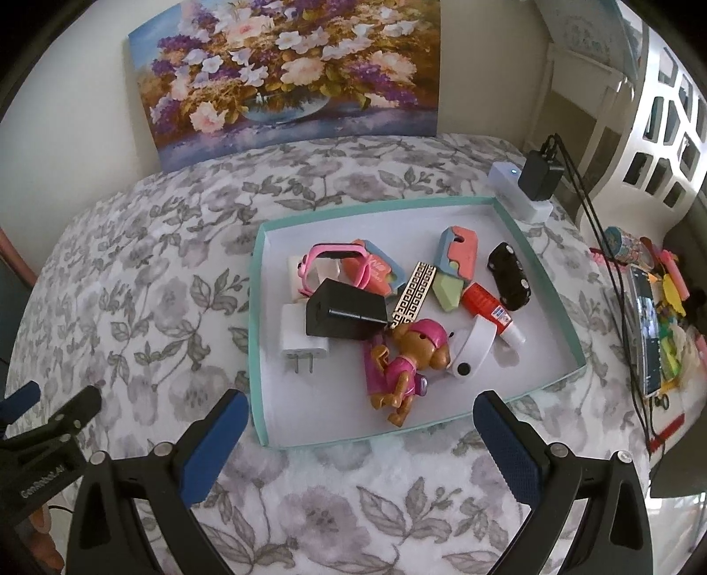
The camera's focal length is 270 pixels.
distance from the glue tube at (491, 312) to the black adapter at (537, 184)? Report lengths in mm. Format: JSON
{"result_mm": 211}
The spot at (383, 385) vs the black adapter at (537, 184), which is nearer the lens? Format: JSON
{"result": "spot at (383, 385)"}
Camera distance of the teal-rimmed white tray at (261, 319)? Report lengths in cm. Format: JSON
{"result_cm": 24.6}
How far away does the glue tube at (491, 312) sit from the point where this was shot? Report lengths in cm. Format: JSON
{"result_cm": 22.4}
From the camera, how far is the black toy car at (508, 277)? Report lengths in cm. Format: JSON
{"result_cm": 24.0}
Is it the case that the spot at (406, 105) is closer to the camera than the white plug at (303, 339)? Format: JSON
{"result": false}
